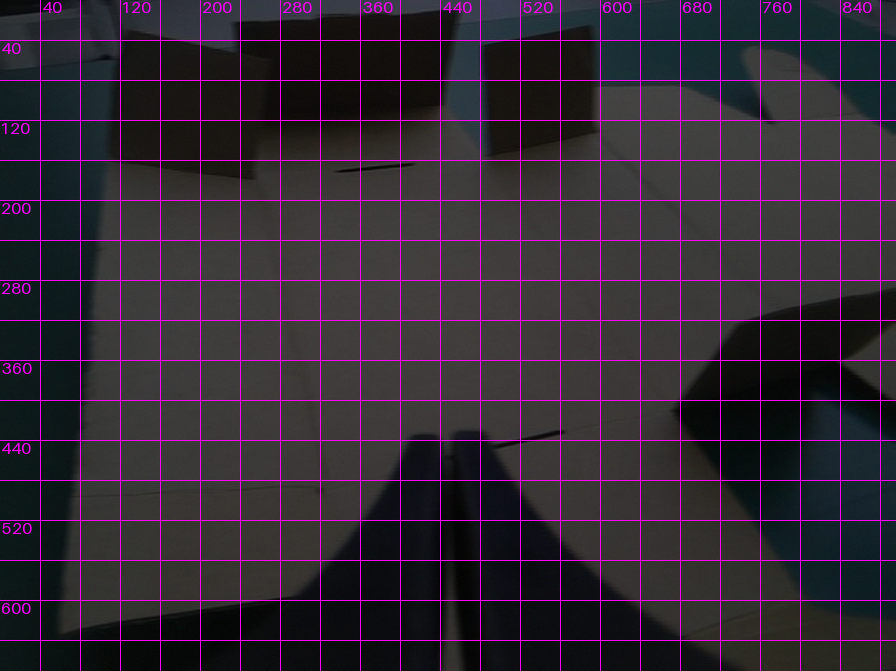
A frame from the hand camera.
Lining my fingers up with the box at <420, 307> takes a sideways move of 1.2 cm left.
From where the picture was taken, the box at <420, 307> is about 41.5 cm away.
